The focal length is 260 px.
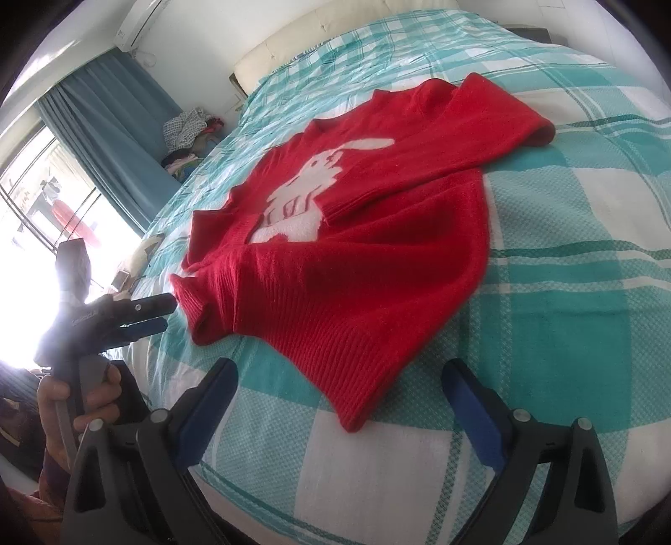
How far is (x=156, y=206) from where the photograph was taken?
157.8cm

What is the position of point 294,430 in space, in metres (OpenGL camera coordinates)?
(-0.025, -0.082, -0.133)

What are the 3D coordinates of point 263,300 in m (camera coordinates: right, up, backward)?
(-0.051, -0.008, -0.171)

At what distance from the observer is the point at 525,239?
0.112 meters

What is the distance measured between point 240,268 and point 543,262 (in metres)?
0.193

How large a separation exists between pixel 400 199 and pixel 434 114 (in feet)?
0.505

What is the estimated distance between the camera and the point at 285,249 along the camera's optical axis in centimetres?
16.1

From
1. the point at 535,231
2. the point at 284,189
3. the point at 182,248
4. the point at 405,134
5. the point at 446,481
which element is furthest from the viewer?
the point at 182,248

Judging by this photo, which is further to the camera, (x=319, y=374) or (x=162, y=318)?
(x=162, y=318)

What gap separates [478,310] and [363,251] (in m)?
0.066

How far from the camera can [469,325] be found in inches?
4.37

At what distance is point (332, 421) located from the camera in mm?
126

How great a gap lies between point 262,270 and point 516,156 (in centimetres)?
20.9

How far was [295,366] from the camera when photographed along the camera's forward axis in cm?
15.9

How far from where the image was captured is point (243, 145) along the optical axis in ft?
2.564

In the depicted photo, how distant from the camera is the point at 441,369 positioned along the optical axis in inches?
4.38

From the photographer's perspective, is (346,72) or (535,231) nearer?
(535,231)
